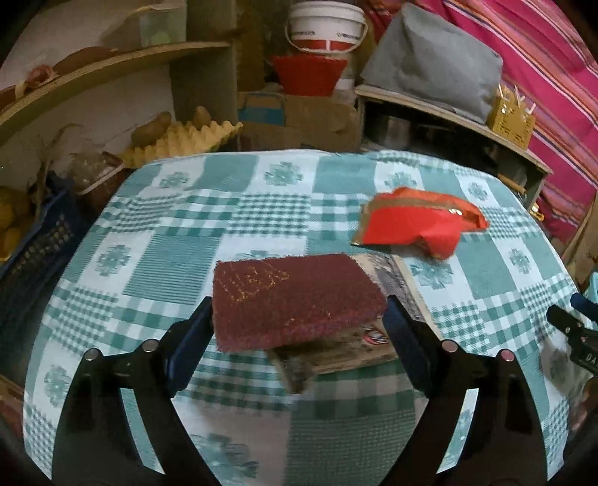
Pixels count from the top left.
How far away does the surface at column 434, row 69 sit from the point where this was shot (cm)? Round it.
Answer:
roughly 50 cm
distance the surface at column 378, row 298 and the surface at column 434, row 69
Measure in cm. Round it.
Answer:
roughly 80 cm
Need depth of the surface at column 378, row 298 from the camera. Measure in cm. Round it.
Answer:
roughly 11 cm
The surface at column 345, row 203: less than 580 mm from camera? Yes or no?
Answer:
yes
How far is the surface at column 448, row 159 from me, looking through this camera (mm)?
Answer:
roughly 713 mm
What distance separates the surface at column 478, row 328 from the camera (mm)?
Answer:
roughly 140 mm
